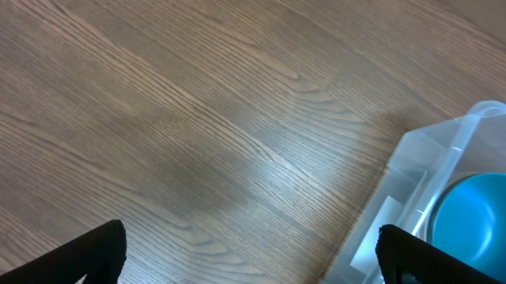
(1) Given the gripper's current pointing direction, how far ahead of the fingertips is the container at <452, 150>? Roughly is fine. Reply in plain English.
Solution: The forward offset of the container at <452, 150> from the gripper's fingertips along the tool axis is 18cm.
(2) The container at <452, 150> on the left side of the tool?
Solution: no
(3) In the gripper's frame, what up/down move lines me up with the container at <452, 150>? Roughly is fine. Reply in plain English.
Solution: The up/down offset of the container at <452, 150> from the tool axis, in the end effector's frame, is 6cm down.
